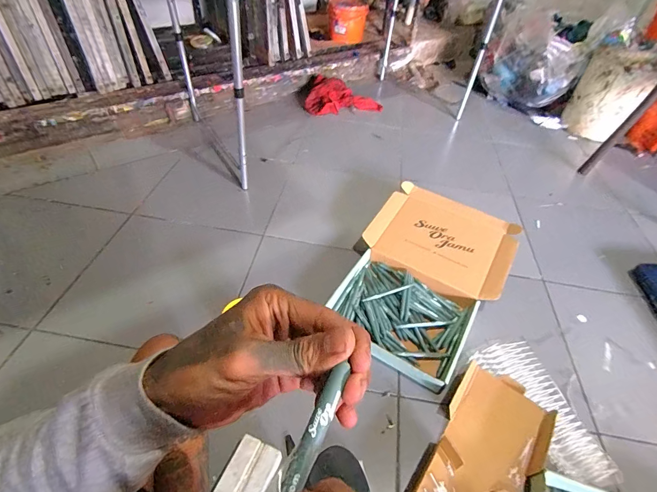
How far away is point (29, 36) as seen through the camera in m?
1.090

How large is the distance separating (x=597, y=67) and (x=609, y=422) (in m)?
1.330

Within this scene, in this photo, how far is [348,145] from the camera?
53.65 inches

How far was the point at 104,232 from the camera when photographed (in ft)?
3.203

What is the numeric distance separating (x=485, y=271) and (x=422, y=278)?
15.8 cm

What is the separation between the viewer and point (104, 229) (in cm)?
98.6

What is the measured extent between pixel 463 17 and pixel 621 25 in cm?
87.1

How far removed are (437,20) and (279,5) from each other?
1.092m

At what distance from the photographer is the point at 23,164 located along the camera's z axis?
43.83 inches

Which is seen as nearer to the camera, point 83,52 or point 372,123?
point 83,52

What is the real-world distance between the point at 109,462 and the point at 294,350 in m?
0.154

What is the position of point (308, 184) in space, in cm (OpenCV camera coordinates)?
(-6.7, -20.9, 119.4)

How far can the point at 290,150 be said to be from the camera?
4.371 feet

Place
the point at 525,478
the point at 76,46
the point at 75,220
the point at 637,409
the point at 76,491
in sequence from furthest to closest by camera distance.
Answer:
1. the point at 76,46
2. the point at 75,220
3. the point at 637,409
4. the point at 525,478
5. the point at 76,491

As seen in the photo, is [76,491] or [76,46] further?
[76,46]

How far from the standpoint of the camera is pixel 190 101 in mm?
1345

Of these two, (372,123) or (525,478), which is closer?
(525,478)

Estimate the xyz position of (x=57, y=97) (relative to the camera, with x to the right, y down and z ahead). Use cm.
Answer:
(-92.6, -50.7, 119.4)

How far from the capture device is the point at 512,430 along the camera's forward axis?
2.227ft

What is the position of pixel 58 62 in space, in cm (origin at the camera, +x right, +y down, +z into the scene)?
(-88.6, -60.4, 115.0)

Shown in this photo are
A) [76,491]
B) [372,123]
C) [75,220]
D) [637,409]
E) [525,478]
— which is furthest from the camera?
[372,123]

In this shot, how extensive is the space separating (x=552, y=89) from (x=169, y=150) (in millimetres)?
1575

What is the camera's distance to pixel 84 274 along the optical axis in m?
0.878
